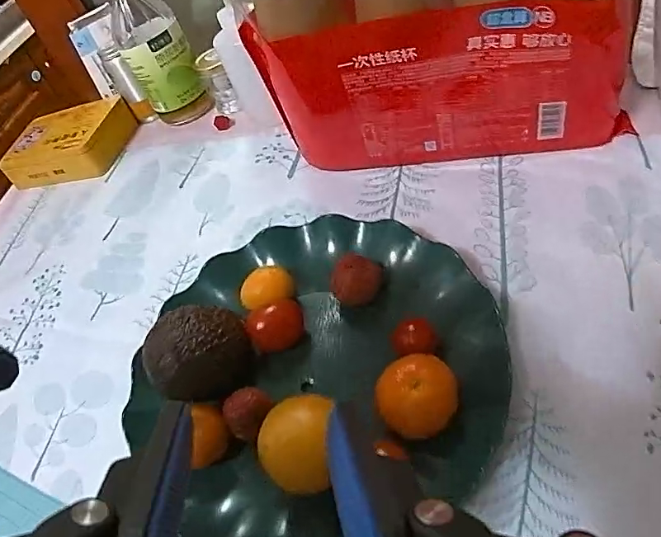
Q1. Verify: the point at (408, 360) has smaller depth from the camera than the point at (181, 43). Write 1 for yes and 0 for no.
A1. 1

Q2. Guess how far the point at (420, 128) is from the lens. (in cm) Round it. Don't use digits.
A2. thirty-seven centimetres

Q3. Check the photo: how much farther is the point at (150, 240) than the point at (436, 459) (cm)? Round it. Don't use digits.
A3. nineteen centimetres

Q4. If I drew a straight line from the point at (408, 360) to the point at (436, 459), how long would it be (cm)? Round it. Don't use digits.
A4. six centimetres

